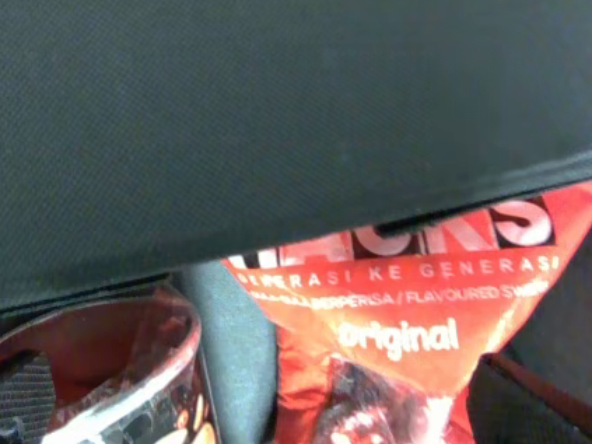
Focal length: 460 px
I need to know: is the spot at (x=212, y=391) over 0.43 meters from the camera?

no

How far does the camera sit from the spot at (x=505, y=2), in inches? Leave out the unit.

3.7

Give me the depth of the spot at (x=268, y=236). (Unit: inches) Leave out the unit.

3.3

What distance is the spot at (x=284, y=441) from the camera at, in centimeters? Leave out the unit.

17.5

